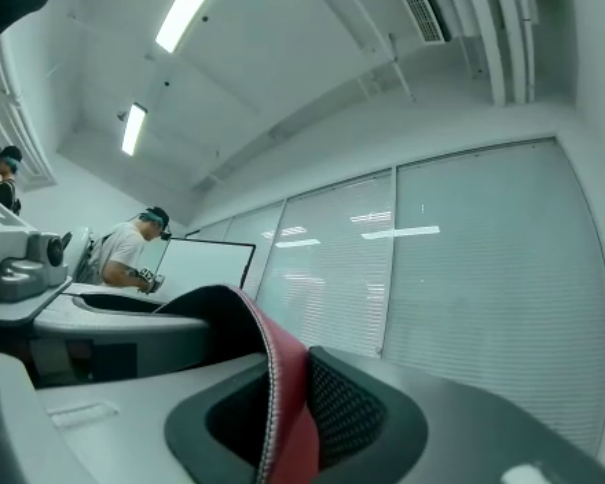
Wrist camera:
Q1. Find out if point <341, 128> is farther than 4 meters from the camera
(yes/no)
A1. No.

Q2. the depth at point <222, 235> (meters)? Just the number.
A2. 2.66

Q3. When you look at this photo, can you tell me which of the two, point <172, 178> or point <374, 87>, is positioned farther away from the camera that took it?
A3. point <172, 178>

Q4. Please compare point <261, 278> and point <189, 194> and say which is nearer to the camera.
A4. point <261, 278>

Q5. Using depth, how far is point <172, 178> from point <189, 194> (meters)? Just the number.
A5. 0.49

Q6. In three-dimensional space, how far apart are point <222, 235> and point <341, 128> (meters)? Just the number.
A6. 1.95

